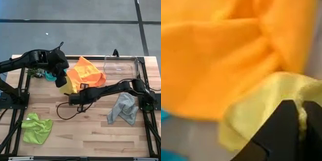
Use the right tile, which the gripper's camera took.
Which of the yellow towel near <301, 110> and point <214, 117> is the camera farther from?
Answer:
point <214, 117>
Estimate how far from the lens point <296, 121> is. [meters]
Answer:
0.087 m
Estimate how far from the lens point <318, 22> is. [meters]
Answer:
0.372 m
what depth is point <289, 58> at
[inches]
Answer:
13.8 in
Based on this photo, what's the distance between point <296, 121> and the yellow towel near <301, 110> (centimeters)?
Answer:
0.8 cm
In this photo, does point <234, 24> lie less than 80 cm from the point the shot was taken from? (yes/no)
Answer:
yes
